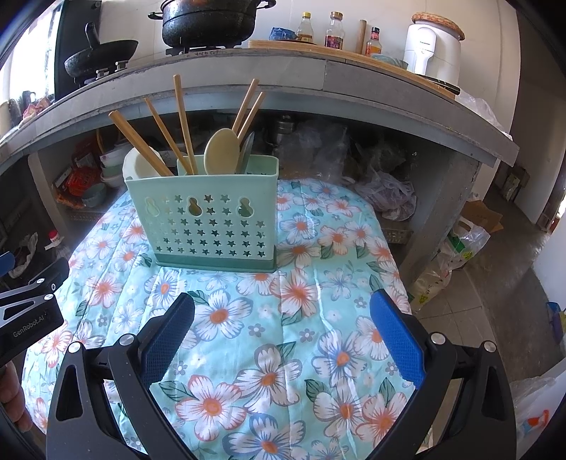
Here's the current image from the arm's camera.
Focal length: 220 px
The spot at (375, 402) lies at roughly 6.5 inches from the camera.
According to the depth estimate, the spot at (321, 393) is 6.8 inches from the camera.
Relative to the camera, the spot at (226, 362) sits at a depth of 7.4 inches.
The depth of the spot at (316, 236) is 13.3 inches.
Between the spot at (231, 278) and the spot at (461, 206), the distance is 25.9 inches.
